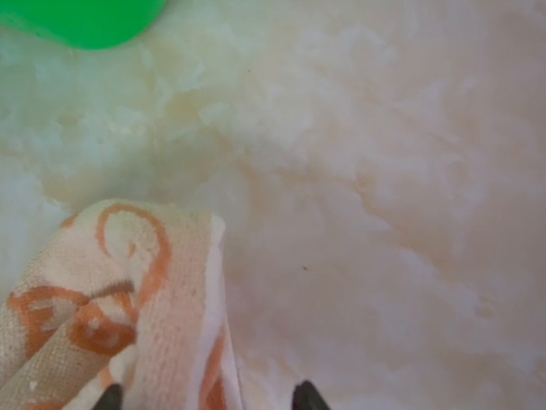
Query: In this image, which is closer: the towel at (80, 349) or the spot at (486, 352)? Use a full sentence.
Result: Of the towel at (80, 349) and the spot at (486, 352), the lower depth value goes to the towel at (80, 349).
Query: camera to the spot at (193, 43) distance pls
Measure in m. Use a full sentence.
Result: The spot at (193, 43) has a depth from the camera of 0.160 m.
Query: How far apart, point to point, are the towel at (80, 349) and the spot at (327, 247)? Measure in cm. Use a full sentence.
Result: The spot at (327, 247) lies at a distance from the towel at (80, 349) of about 9.8 cm.
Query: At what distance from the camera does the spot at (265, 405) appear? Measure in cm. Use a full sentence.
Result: From where the picture was taken, the spot at (265, 405) is about 14.8 cm away.
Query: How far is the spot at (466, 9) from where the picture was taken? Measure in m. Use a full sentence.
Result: From the viewpoint of this photo, the spot at (466, 9) is 0.175 m away.
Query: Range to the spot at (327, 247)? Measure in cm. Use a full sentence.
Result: The camera sees the spot at (327, 247) at a depth of 15.8 cm.
